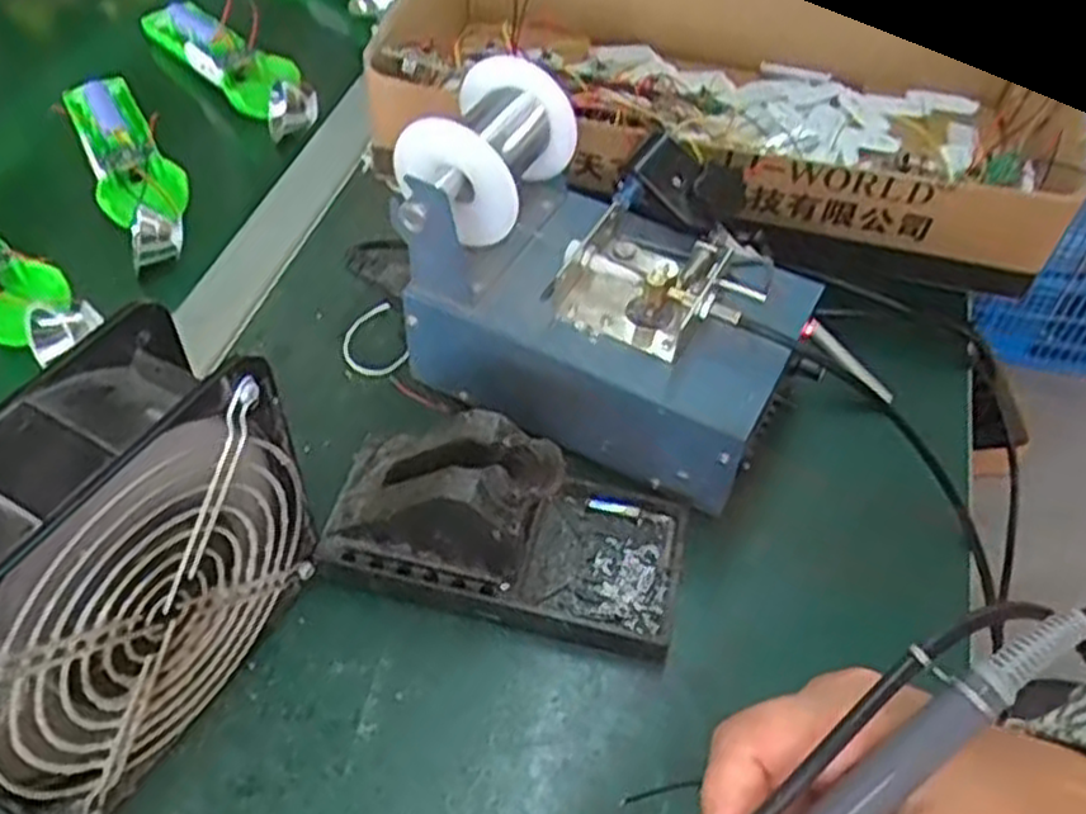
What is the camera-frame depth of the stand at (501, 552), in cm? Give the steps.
Opposite edges: (342, 485), (679, 573)
Real size across the line of sight ≈ 15.3 cm
Apparent size = √((679 - 342)² + (573 - 485)²) = 348 px
Focal length ≈ 930 px
Depth = focal length · real size / apparent size = 930 · 15.3 / 348 = 40.9 cm
